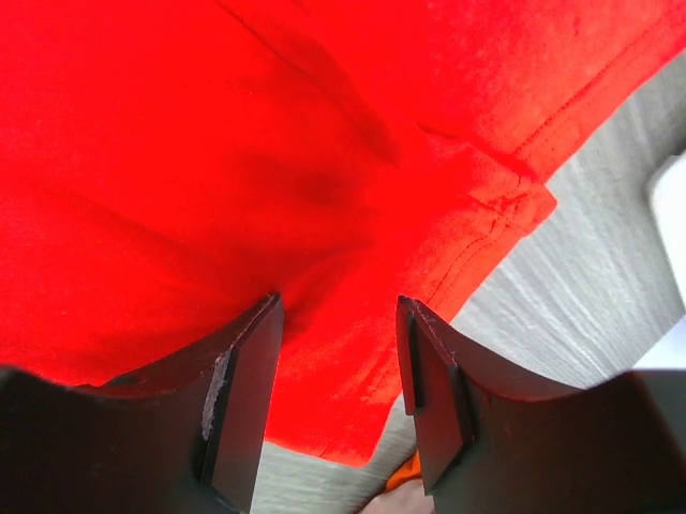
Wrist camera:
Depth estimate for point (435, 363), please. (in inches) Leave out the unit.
3.7
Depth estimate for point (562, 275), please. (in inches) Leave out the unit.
8.8
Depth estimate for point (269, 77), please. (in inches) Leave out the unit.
4.6
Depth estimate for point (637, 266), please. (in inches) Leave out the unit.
10.0
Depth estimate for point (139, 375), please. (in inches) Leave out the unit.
3.1
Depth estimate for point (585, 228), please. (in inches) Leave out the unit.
8.3
